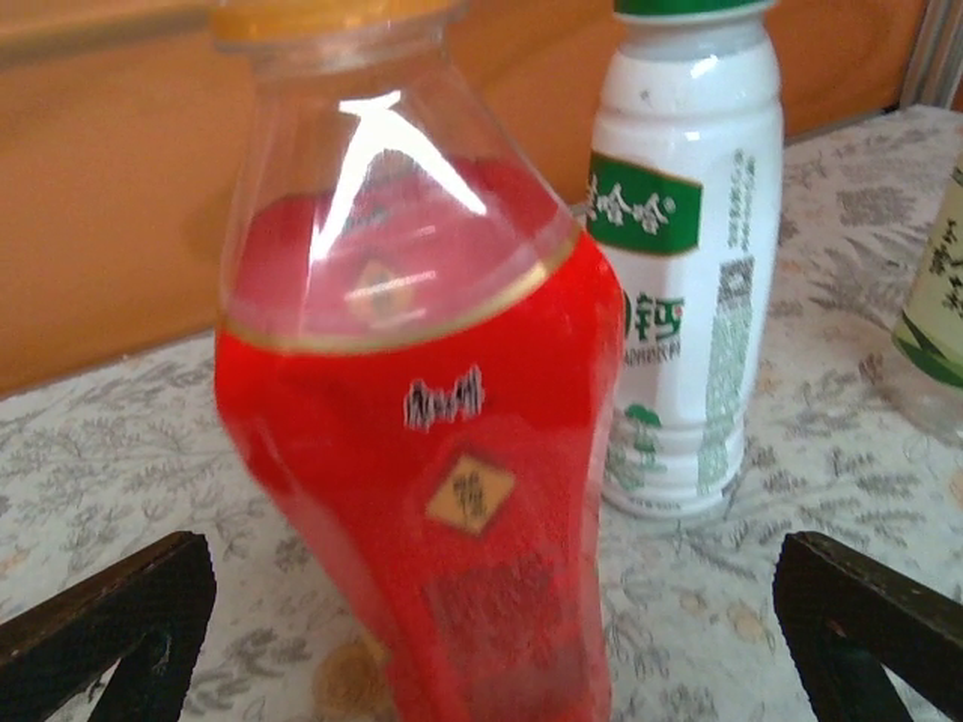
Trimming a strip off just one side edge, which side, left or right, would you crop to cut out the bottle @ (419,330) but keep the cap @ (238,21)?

Right.

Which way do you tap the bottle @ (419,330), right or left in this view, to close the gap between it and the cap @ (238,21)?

Left.

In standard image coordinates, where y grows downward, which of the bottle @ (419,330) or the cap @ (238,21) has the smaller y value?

The cap.

